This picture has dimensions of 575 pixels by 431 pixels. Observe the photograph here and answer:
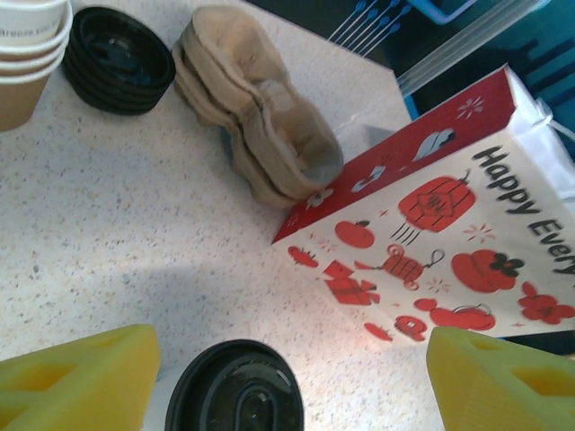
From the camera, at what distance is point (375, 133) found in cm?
66.1

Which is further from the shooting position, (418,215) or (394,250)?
(394,250)

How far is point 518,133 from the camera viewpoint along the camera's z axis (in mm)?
227

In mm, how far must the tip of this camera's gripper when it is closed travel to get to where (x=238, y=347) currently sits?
135

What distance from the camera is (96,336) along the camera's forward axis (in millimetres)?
82

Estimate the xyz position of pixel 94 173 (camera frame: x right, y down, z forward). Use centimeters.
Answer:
(-17.2, -3.7, 31.0)

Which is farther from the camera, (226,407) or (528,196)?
(528,196)

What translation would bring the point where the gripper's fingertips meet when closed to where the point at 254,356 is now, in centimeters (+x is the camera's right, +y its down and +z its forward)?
(-2.1, 5.2, 12.0)

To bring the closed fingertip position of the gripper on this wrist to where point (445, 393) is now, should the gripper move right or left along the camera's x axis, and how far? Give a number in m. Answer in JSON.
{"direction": "right", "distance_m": 0.037}

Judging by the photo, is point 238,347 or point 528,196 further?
point 528,196

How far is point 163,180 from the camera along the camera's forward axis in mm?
350

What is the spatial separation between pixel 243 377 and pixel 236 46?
34.3 centimetres

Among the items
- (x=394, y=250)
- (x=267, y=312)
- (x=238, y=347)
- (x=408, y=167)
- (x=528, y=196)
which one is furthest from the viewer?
(x=267, y=312)

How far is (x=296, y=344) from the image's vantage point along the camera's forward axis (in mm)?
379

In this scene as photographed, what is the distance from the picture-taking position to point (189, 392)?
0.619 ft

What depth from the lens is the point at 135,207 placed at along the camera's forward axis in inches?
12.67

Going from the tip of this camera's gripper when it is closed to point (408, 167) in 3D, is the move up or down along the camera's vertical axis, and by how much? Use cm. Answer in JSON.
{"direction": "up", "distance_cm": 7.3}

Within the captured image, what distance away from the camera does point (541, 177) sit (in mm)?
232

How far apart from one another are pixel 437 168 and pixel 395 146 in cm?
8.8

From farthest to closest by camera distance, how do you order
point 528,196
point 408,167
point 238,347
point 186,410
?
point 408,167 > point 528,196 > point 238,347 > point 186,410

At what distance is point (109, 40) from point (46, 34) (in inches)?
5.27

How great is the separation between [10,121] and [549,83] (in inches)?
32.52

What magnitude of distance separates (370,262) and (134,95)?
0.274 m

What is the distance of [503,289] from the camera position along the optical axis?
0.309m

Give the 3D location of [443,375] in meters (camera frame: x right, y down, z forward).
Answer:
(0.038, 0.039, 0.084)

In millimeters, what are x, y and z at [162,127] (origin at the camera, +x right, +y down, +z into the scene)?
(-133, -93, 371)

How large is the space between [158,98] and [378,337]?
37.8 centimetres
